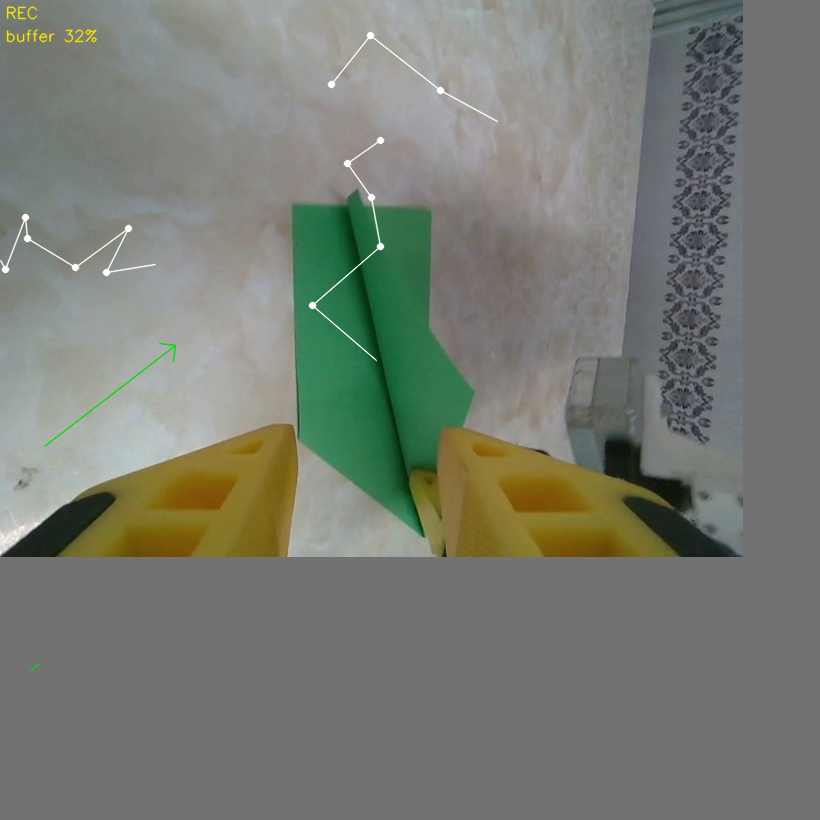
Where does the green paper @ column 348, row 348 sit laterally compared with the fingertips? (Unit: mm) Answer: Left: 9 millimetres.
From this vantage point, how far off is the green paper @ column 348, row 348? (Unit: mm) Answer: 215 millimetres.
